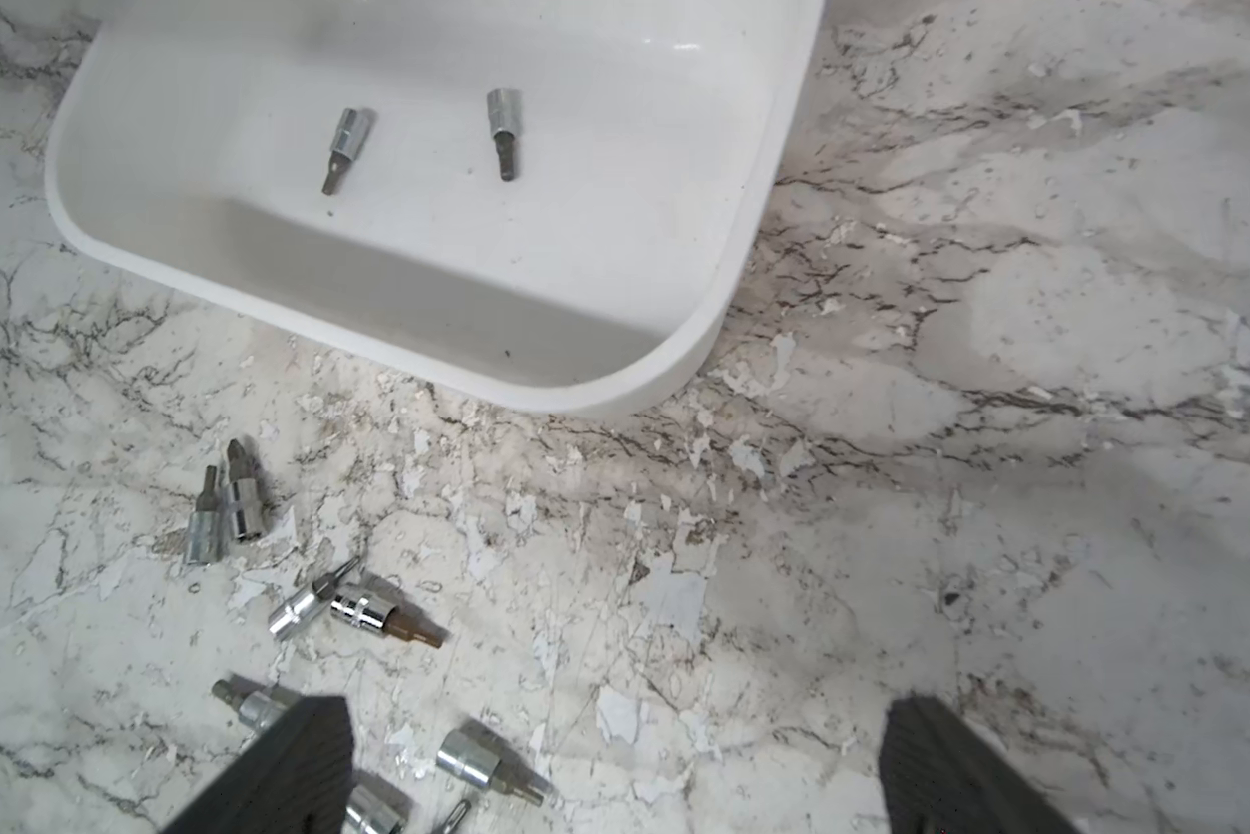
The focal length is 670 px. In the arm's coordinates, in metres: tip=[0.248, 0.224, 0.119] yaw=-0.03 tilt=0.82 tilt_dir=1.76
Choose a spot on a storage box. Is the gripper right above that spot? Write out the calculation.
Storage box: at (411, 317)
Where the gripper would land: (684, 672)
Offset right in the picture ≈ -0.097 m
Offset up in the picture ≈ 0.111 m
Picture right, in the arm's axes = (cos(yaw), sin(yaw)) = (cos(-0.03), sin(-0.03)) = (1.000, -0.030)
Picture up, in the arm's axes = (-sin(yaw), cos(yaw)) = (0.030, 1.000)
Move = offset right · picture right + offset up · picture up = -0.097 · (1.000, -0.030) + 0.111 · (0.030, 1.000) = (-0.094, 0.114) m
Goal = tip + move = (0.248, 0.224) + (-0.094, 0.114) = (0.154, 0.338) m
Distance to move = √((-0.094)² + 0.114²) = 0.148 m
Lined up (within 0.02 m)? 0.148 ≥ 0.02, so no
